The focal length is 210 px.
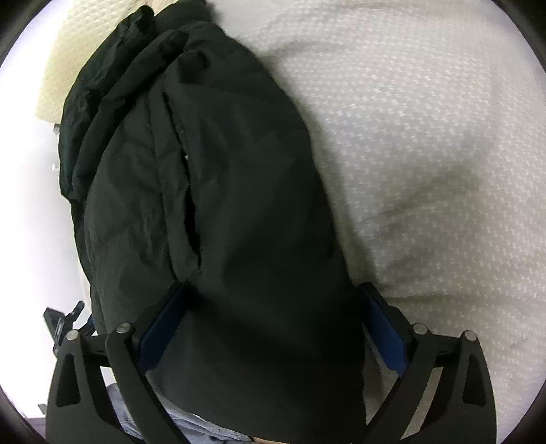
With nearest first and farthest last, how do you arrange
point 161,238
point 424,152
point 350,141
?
point 424,152 < point 350,141 < point 161,238

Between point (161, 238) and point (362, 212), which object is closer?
point (362, 212)

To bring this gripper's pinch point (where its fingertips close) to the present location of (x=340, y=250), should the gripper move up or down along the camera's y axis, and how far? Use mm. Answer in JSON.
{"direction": "up", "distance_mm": 24}

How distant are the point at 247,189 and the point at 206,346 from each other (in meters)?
0.087

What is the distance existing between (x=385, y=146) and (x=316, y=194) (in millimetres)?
44

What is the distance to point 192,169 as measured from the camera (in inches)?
4.65

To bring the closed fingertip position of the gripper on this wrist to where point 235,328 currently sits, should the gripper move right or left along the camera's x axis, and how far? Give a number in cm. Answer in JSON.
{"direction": "left", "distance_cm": 1.9}

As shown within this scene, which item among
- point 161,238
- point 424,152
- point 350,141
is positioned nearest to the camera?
point 424,152

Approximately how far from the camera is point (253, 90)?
0.354 feet

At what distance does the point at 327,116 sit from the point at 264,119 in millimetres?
35

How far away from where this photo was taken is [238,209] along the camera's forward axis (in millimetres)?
101

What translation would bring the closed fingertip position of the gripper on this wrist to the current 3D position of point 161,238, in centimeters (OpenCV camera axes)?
(-7.6, -2.8, 0.1)

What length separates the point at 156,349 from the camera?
0.070m

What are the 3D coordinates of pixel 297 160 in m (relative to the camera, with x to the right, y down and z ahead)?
(0.013, -0.031, 0.097)

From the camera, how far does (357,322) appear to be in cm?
9.5

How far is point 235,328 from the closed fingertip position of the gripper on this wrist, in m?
0.042

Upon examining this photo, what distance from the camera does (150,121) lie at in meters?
0.147

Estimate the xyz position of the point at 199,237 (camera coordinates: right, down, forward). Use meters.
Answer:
(-0.041, 0.007, 0.116)

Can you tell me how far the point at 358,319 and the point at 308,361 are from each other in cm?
3.4

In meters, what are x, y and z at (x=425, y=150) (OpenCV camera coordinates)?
(0.075, -0.036, 0.077)

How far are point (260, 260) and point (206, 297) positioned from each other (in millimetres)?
38

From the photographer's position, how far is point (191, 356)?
100mm

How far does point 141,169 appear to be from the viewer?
145 millimetres

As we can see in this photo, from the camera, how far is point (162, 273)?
12.6cm

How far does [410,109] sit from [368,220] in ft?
0.211

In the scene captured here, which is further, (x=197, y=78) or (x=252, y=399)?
(x=197, y=78)

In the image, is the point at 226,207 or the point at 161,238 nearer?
the point at 226,207
